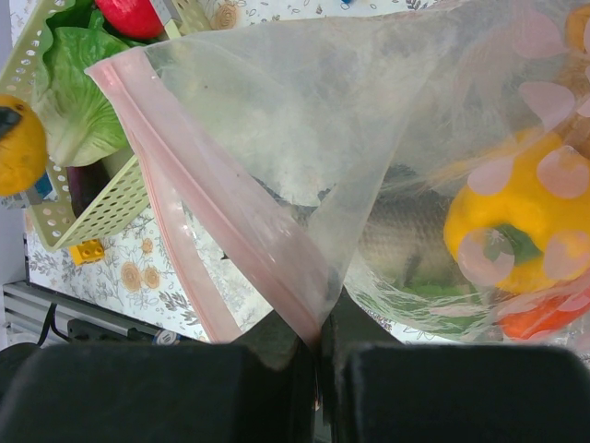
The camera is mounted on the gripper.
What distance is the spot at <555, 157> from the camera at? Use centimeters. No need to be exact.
around 19 cm
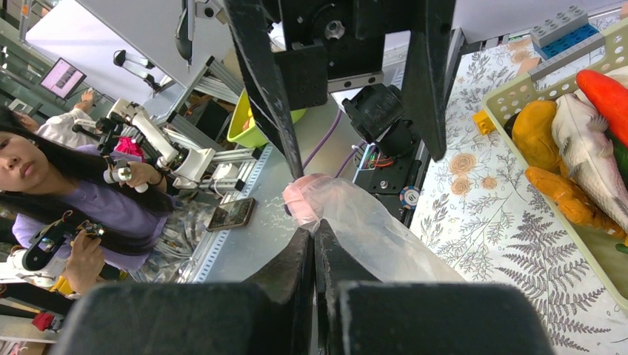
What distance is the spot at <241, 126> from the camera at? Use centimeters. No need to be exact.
around 102 cm
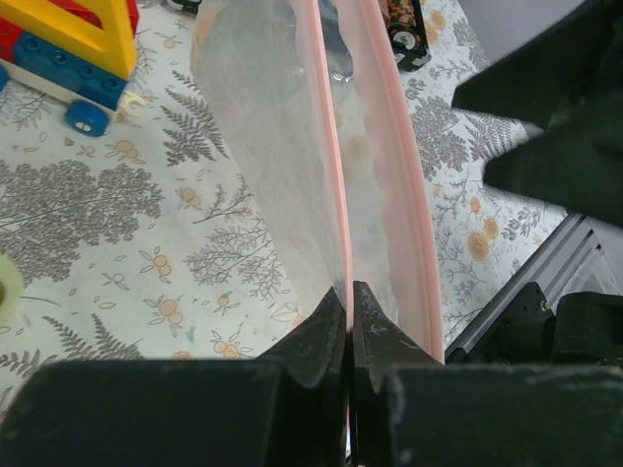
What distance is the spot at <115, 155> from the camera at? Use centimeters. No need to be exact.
around 35 cm
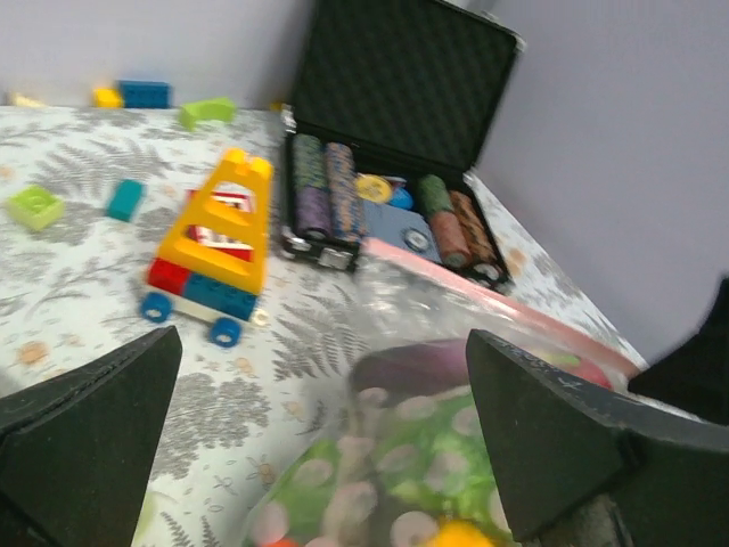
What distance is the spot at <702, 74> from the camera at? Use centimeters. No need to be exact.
around 64 cm
